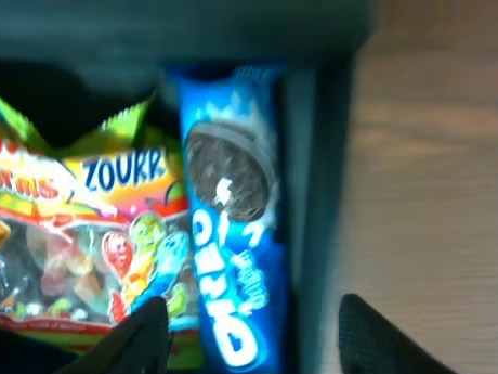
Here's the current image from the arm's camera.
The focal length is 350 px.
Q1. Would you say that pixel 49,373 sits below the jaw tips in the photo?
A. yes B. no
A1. A.

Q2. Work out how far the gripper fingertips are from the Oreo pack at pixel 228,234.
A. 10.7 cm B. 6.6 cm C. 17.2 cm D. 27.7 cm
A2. B.

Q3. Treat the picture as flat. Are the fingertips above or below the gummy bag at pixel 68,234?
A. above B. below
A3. B.

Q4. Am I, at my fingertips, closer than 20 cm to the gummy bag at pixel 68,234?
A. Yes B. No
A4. A.

